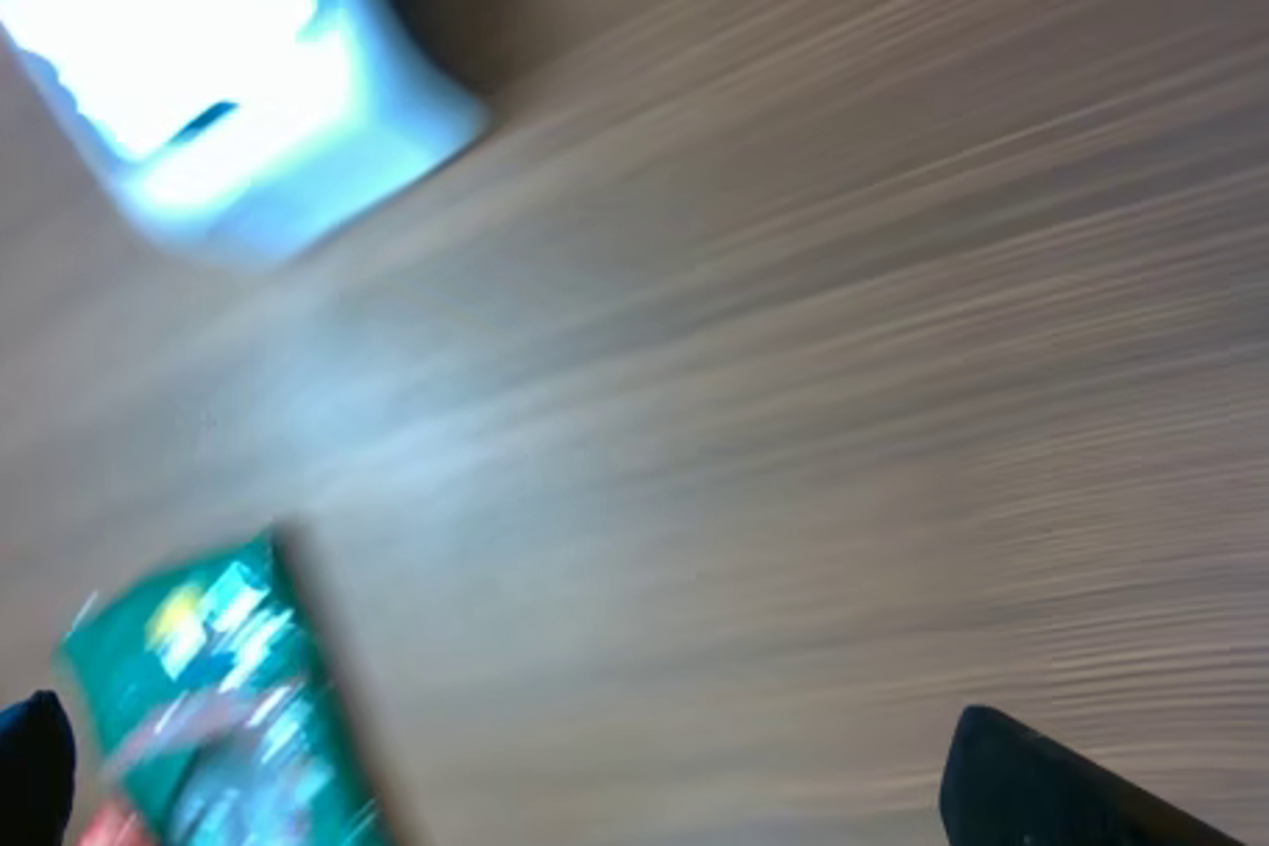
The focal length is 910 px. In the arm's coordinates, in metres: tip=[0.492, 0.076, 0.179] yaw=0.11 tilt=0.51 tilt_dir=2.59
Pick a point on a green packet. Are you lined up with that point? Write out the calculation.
Green packet: pixel (198, 660)
Where the gripper would land: (773, 467)
Error right in the image: about -0.219 m
Error up in the image: about -0.095 m
Image right, in the arm's axes = (cos(yaw), sin(yaw)) = (cos(0.11), sin(0.11)) = (0.994, 0.110)
Image up, in the arm's axes = (-sin(yaw), cos(yaw)) = (-0.110, 0.994)
Move = error right * image right + error up * image up = -0.219 * (0.994, 0.110) + (-0.095) * (-0.110, 0.994) = (-0.207, -0.119) m
New position = tip + move = (0.492, 0.076) + (-0.207, -0.119) = (0.285, -0.043) m
Distance to move = sqrt((-0.207)^2 + (-0.119)^2) = 0.239 m
Lined up (within 0.02 m)? 0.239 >= 0.02, so no
